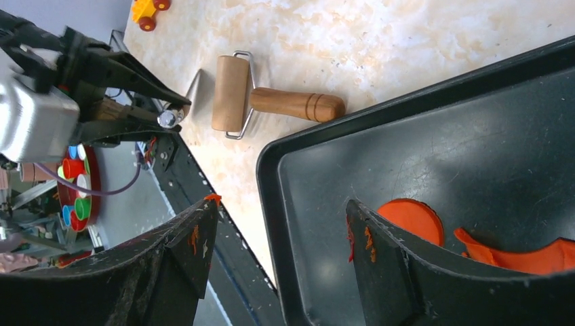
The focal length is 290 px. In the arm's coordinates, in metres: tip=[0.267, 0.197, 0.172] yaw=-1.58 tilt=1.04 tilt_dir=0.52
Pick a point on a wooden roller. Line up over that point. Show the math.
Wooden roller: pixel (314, 106)
Spot straight below the gripper: (394, 183)
Error right in the picture ≈ -0.071 m
Error up in the picture ≈ 0.074 m
Picture right, in the arm's axes = (cos(yaw), sin(yaw)) = (cos(-1.58), sin(-1.58)) = (-0.009, -1.000)
Picture up, in the arm's axes = (-sin(yaw), cos(yaw)) = (1.000, -0.009)
Move = error right · picture right + error up · picture up = -0.071 · (-0.009, -1.000) + 0.074 · (1.000, -0.009) = (0.075, 0.070) m
Goal = tip + move = (0.267, 0.197) + (0.075, 0.070) = (0.342, 0.267) m
Distance to move = √(0.075² + 0.070²) = 0.103 m
Lined up before moving (within 0.02 m)? 0.103 ≥ 0.02, so no
